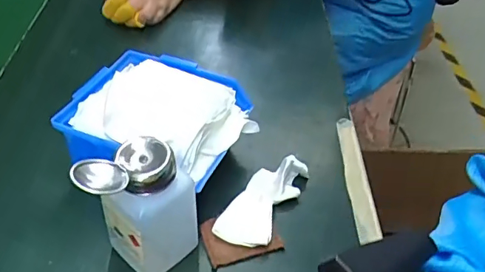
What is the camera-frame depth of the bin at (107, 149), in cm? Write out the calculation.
Edges: (54, 114), (225, 154)
Real size across the view ≈ 15.8 cm
Apparent size = √((225 - 54)² + (154 - 114)²) = 176 px
Focal length ≈ 480 px
Distance from the camera = focal length · real size / apparent size = 480 · 15.8 / 176 = 43.1 cm
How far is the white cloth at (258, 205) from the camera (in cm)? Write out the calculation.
Edges: (301, 162), (231, 244)
Real size across the view ≈ 9.1 cm
Apparent size = √((301 - 231)² + (244 - 162)²) = 108 px
Distance from the camera = focal length · real size / apparent size = 480 · 9.1 / 108 = 40.4 cm
